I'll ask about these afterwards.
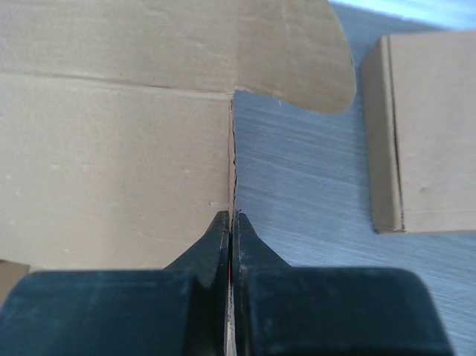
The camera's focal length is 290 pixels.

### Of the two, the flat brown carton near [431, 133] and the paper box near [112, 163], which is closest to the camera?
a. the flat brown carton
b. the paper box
b.

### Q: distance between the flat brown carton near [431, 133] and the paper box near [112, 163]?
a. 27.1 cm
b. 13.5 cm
a.

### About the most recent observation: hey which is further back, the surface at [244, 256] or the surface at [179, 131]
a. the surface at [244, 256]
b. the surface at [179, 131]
b.

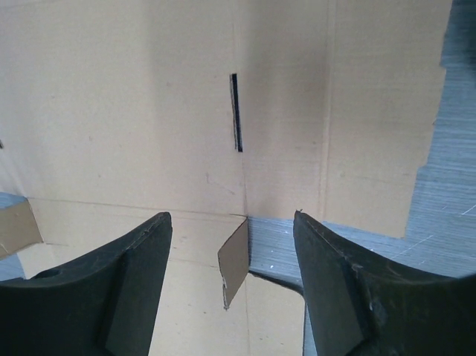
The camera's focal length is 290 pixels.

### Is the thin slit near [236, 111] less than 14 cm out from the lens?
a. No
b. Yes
a.

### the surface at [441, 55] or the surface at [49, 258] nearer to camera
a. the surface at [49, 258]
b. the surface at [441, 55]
b.

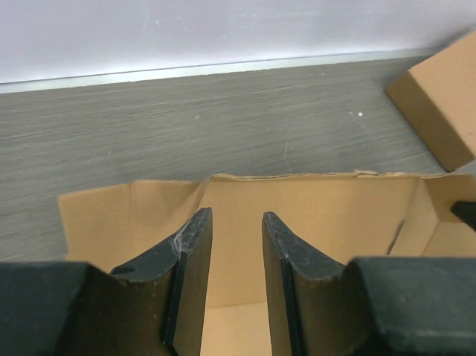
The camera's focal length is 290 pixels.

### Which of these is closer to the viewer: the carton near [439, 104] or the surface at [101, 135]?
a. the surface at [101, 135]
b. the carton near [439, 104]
a.

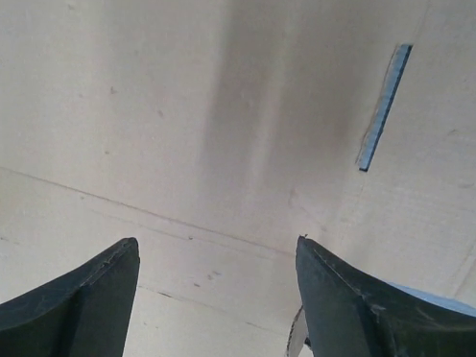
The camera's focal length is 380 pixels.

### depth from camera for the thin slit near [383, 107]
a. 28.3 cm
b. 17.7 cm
b.

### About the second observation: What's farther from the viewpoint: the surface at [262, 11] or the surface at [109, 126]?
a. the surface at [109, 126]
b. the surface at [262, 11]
a.

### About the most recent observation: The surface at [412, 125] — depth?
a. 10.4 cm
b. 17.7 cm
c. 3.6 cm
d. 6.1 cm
b.

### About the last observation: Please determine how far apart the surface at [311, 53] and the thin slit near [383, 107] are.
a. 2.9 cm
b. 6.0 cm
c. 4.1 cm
c.

